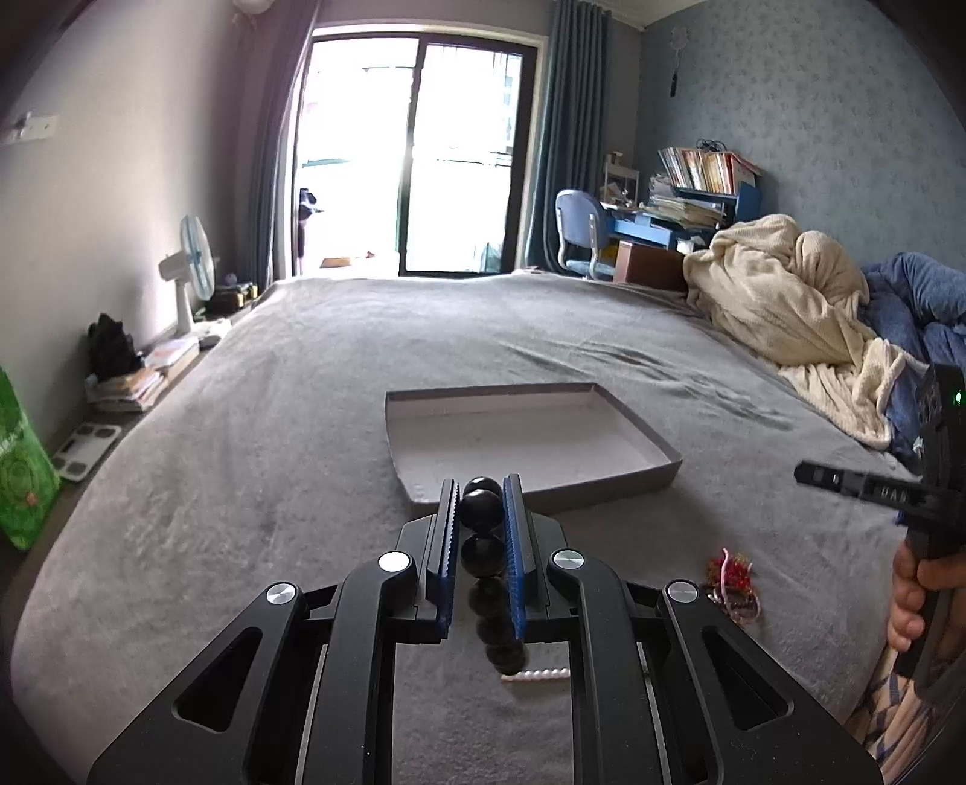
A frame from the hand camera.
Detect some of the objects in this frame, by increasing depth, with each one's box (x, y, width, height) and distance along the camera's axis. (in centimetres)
1. shallow gray box: [386, 383, 296, 132]; 42.9 cm
2. white electric fan: [159, 216, 72, 132]; 121.8 cm
3. blue chair: [555, 190, 60, 91]; 147.7 cm

